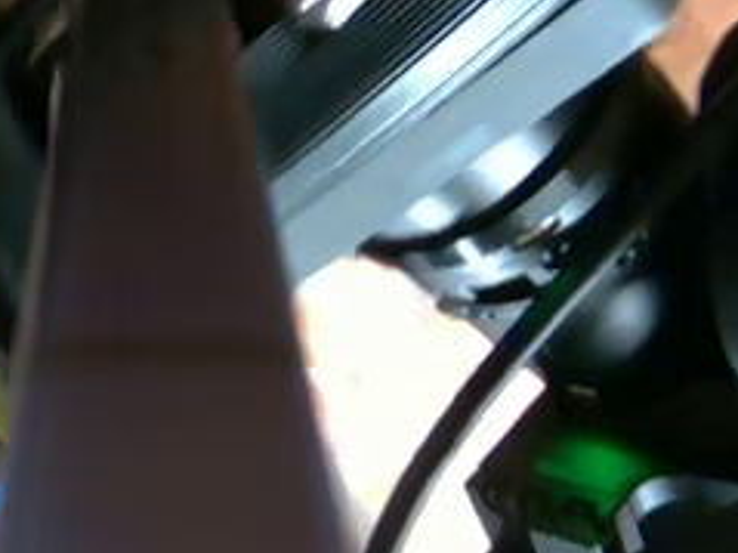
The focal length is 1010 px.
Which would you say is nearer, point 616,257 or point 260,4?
point 260,4

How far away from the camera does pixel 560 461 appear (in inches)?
8.45

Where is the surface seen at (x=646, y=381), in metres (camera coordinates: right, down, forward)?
(0.052, 0.021, 0.207)

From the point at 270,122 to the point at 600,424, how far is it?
146 millimetres

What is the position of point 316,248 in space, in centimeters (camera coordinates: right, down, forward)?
(-0.5, -0.3, 9.9)

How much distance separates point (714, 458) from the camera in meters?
0.201

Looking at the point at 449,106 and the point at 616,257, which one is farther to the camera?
the point at 616,257

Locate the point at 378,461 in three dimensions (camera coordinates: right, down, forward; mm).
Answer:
(6, 192, 1055)

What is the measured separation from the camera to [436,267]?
6.93 inches

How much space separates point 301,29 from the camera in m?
0.087

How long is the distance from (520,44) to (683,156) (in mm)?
92

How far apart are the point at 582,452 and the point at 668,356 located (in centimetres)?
2.7

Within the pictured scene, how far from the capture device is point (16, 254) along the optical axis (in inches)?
3.66

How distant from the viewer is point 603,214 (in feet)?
0.574

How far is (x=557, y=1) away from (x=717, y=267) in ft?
0.323

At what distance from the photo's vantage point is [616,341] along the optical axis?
0.645 feet

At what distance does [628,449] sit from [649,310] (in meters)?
0.033

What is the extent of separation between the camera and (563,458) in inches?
8.44

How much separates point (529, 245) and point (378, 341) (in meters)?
0.881

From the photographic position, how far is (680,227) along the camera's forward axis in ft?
0.599
